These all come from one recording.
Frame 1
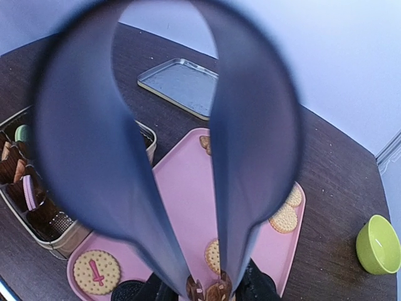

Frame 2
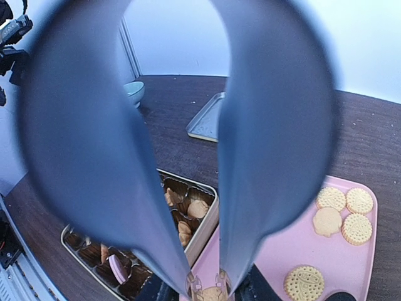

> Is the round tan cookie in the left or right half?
right
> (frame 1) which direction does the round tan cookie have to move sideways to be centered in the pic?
right
